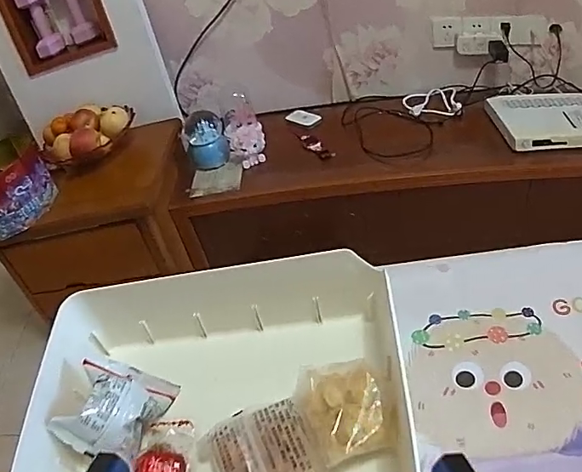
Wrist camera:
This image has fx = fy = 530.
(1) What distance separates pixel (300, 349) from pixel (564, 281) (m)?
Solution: 0.29 m.
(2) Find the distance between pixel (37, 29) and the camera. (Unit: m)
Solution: 1.27 m.
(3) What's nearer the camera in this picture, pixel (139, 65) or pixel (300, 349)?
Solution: Pixel (300, 349).
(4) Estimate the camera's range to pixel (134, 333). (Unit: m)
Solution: 0.52 m.
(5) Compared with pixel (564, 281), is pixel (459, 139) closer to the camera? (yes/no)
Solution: No.
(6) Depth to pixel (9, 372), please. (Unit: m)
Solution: 1.45 m.
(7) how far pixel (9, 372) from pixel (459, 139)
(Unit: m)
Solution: 1.49 m.
